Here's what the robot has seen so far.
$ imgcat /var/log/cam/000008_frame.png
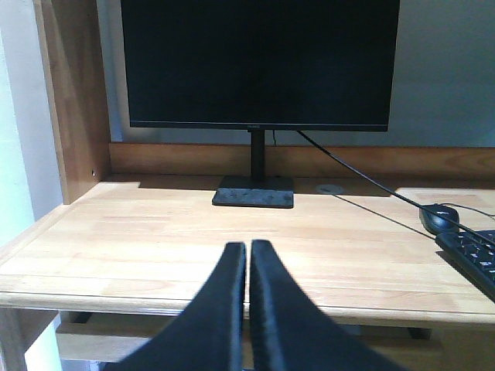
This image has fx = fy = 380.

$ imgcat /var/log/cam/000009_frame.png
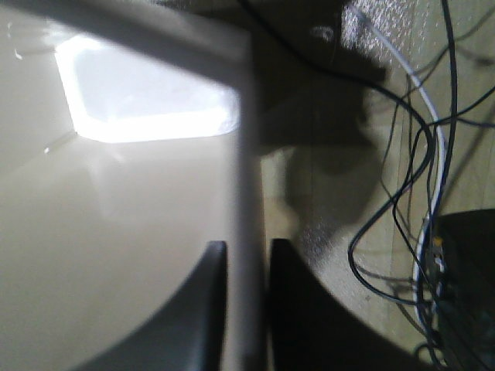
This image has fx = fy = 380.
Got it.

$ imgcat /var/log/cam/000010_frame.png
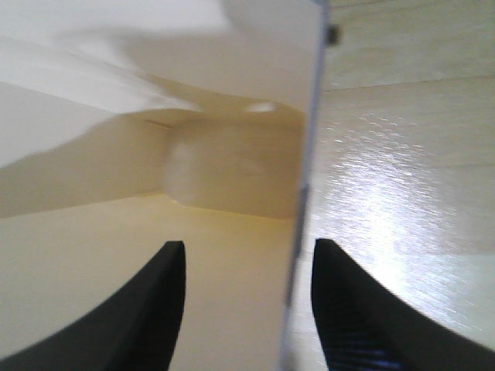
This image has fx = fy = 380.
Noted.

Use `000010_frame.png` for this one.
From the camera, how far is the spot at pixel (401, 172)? ~55.7 cm.
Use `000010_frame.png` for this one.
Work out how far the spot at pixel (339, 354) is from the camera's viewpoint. ~9.3 cm.
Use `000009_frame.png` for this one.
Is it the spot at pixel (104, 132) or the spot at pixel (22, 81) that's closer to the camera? The spot at pixel (22, 81).
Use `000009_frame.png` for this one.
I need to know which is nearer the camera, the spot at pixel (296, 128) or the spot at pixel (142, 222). The spot at pixel (142, 222).
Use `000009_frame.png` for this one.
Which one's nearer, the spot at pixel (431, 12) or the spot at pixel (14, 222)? The spot at pixel (14, 222).
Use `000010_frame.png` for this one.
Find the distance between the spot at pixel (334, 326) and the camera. ~9.7 cm.
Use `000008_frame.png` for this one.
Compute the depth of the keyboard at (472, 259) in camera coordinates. ~53.7 cm.
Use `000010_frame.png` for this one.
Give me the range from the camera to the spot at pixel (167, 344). ~9.8 cm.
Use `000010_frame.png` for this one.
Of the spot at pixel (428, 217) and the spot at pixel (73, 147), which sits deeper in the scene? The spot at pixel (428, 217).
